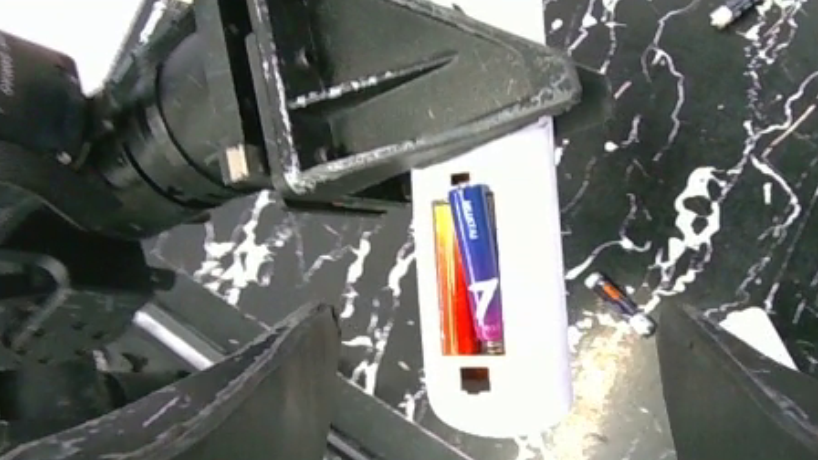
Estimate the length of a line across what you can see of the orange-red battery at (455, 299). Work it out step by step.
Real span ~ 4.3 cm
Endpoints: (445, 202), (461, 355)
Apparent span = sqrt((461 - 445)**2 + (355 - 202)**2) = 154 px
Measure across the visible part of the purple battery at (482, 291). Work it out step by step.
Real span ~ 4.6 cm
Endpoints: (468, 185), (490, 352)
Apparent span = sqrt((490 - 468)**2 + (352 - 185)**2) = 168 px
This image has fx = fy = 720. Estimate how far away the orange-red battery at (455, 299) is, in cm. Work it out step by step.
Depth = focal length * real span / apparent span = 720 * 4.3 / 154 = 20.1 cm
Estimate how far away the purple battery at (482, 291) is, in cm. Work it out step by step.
Depth = focal length * real span / apparent span = 720 * 4.6 / 168 = 19.7 cm
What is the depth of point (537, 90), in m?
0.18
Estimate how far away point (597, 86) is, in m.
0.20
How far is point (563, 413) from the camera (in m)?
0.20
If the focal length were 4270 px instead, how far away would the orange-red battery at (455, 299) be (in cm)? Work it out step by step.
Depth = focal length * real span / apparent span = 4270 * 4.3 / 154 = 119.2 cm
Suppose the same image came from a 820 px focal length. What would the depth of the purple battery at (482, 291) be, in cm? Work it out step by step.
Depth = focal length * real span / apparent span = 820 * 4.6 / 168 = 22.5 cm
